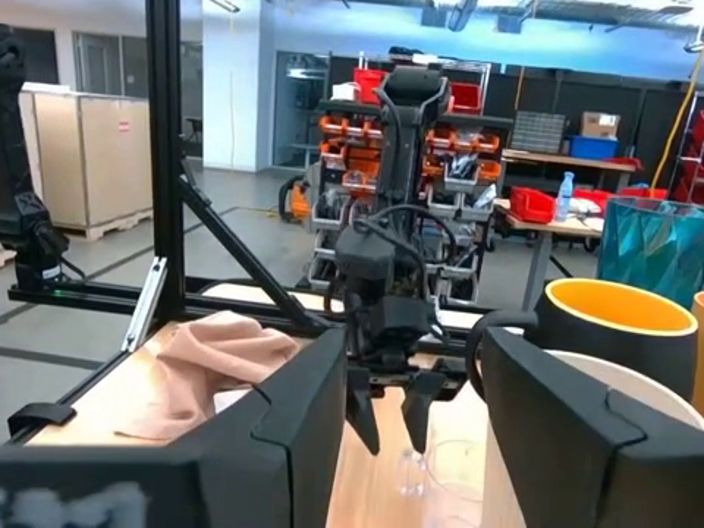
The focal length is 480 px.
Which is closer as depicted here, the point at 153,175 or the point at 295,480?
the point at 295,480

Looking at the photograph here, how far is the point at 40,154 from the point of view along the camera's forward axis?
3414 mm

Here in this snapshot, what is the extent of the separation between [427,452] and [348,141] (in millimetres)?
1980

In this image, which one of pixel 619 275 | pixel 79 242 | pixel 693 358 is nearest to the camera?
pixel 693 358

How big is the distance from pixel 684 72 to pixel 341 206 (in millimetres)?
3967

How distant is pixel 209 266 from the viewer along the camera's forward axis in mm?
3389

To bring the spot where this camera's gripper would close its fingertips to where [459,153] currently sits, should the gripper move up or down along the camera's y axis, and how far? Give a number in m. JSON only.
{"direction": "up", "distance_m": 0.526}

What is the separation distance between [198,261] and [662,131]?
4.098m

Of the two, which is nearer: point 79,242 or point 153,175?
point 153,175

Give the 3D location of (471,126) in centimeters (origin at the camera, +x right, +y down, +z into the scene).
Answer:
(54.9, -62.9, 216.4)

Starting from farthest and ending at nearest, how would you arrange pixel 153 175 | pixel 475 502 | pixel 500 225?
1. pixel 500 225
2. pixel 153 175
3. pixel 475 502

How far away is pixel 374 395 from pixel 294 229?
13.319ft

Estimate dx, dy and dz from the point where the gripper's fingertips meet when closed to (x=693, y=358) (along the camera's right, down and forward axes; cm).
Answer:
(17.6, 3.4, 14.7)

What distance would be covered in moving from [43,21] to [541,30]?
4.766 meters

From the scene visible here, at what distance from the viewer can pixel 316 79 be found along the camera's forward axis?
205.12 inches

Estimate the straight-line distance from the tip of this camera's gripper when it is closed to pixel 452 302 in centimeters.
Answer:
87.2

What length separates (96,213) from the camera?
3.637 metres

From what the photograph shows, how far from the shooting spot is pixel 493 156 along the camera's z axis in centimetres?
218.2

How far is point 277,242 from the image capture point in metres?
4.103

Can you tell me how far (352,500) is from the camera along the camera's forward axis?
0.450m

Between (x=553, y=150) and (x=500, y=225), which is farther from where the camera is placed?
(x=553, y=150)

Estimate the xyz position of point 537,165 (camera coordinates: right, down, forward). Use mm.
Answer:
(1639, -874, 4140)

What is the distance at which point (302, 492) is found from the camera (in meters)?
0.066

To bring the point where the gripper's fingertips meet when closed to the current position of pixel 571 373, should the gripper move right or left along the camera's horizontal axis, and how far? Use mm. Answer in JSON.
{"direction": "right", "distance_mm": 23}

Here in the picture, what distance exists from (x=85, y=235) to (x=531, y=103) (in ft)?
12.997

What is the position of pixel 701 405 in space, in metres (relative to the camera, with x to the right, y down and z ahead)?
(0.241, 0.098, 0.315)

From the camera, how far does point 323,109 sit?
2302 mm
